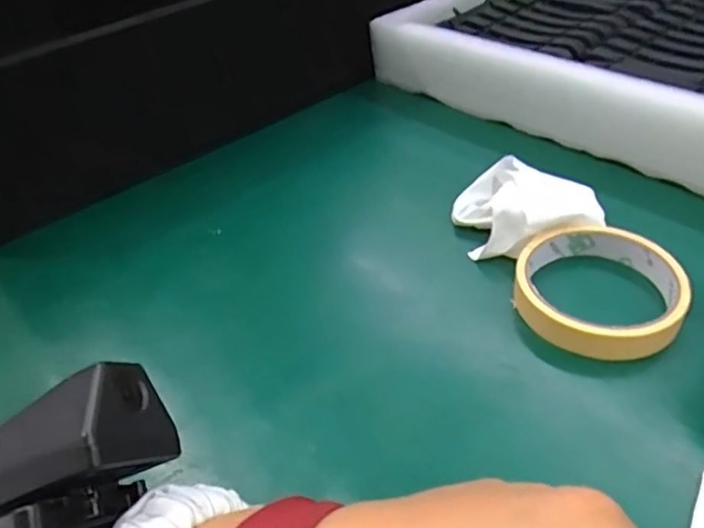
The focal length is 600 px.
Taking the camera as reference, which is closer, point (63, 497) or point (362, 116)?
point (63, 497)

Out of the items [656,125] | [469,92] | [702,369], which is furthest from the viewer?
[469,92]

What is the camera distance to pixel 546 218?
1.172 feet

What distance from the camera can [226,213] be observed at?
1.464ft

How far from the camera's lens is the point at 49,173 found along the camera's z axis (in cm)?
58.8

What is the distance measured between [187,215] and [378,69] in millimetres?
249

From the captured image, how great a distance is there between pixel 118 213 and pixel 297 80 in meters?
0.306

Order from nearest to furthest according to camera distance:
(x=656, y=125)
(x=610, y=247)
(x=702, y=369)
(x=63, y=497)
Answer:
(x=63, y=497) → (x=702, y=369) → (x=610, y=247) → (x=656, y=125)

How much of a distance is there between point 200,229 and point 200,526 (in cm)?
31.2

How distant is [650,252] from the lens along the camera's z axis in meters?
0.347

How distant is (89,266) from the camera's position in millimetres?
449

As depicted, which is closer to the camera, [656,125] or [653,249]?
[653,249]

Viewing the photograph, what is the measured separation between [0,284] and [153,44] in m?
0.220

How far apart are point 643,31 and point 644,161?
150 millimetres

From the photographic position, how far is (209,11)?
478mm

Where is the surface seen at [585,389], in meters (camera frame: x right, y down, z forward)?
(0.118, 0.063, 0.302)

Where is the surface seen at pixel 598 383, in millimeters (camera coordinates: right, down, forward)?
(125, 61, 303)

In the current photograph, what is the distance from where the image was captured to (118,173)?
639 millimetres

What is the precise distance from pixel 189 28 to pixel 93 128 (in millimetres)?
125

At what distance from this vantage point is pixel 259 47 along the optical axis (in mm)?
582

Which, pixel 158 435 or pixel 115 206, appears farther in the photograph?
pixel 115 206

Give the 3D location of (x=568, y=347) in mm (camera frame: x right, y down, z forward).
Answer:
(113, 43, 312)

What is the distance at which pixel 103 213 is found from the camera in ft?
1.515
